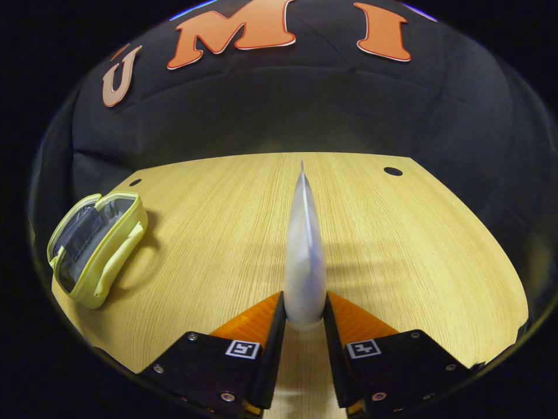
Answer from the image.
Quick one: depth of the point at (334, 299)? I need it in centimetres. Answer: 11.9 cm
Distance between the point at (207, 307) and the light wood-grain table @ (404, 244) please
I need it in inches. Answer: 11.4 in
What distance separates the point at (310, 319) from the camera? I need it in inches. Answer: 4.3 in
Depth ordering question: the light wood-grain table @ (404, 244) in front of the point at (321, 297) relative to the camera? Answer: nope
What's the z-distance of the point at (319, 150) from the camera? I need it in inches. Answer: 20.6 in
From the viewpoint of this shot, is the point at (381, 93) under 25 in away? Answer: yep
